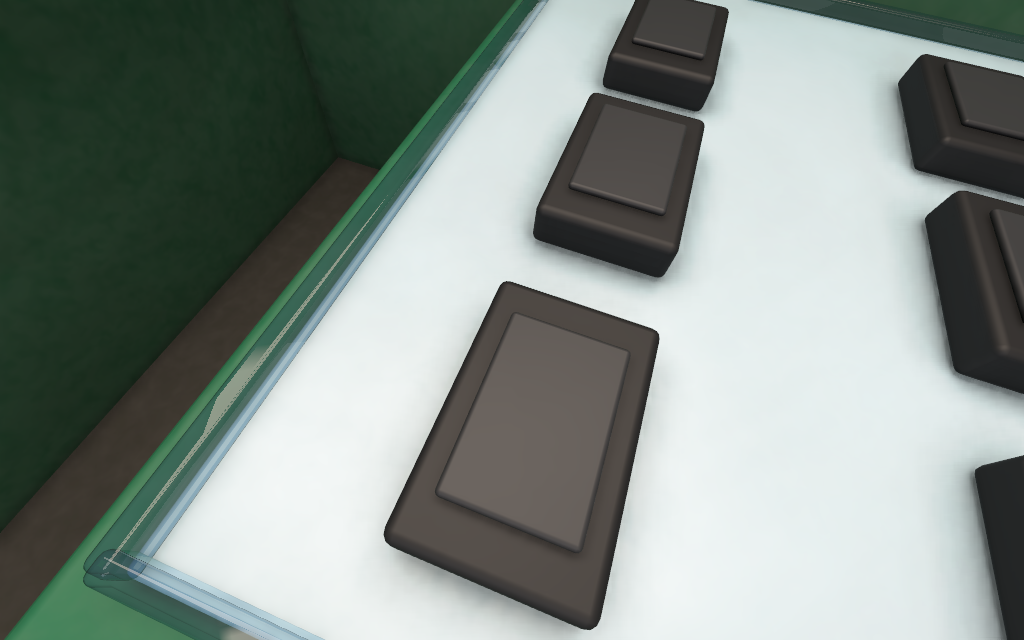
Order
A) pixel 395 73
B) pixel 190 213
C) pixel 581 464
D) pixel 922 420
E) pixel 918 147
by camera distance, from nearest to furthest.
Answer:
pixel 581 464 → pixel 922 420 → pixel 918 147 → pixel 190 213 → pixel 395 73

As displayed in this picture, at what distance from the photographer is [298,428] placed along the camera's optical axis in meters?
0.318

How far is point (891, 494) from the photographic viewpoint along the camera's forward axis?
12.59 inches

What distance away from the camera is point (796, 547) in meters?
0.297

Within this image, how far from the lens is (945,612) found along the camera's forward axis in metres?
0.283

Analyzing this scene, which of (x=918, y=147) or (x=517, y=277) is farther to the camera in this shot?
(x=918, y=147)

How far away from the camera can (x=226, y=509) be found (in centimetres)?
28.8

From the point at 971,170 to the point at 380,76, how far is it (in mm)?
1315

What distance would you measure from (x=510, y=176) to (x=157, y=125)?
980mm

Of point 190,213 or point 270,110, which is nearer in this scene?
point 190,213

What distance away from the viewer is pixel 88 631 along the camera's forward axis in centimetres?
26.1

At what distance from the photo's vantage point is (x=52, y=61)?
77.6 cm

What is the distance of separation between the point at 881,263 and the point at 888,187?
5.03 inches

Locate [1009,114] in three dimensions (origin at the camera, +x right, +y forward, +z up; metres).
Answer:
(0.563, 0.497, 0.232)

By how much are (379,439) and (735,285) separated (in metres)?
0.341

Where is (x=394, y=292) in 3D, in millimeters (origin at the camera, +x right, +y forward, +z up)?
(-103, 385, 24)

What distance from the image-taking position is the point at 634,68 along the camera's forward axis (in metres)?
0.532

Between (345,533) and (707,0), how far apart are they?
0.899 meters

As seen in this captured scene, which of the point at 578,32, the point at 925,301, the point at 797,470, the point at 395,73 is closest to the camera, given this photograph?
the point at 797,470

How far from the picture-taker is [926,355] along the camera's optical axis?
38.4 centimetres

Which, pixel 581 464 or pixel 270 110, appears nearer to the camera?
pixel 581 464

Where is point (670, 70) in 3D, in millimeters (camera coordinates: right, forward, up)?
(188, 522, 296)

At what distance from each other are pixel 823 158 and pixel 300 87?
1.405 metres
